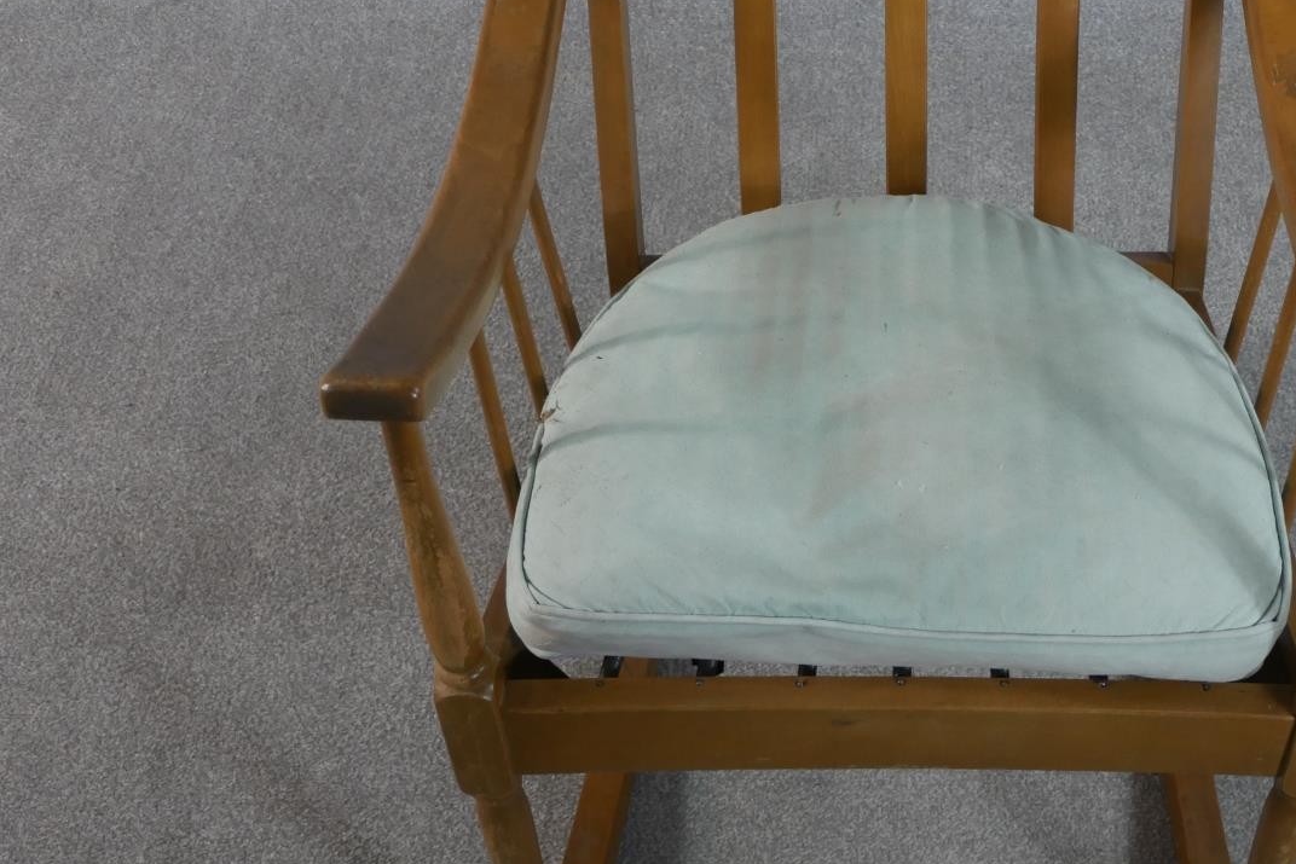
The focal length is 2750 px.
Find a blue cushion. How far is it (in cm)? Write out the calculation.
Location: (900, 457)
Opposite edges: (536, 447), (1270, 474)
Apparent size = sqrt((1270 - 536)**2 + (474 - 447)**2) = 734 px
True size ~ 46.2 cm
Depth = focal length * true size / apparent size = 2750 * 46.2 / 734 = 173.1 cm
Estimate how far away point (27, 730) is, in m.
2.218
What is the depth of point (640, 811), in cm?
218.5
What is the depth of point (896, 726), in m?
1.762
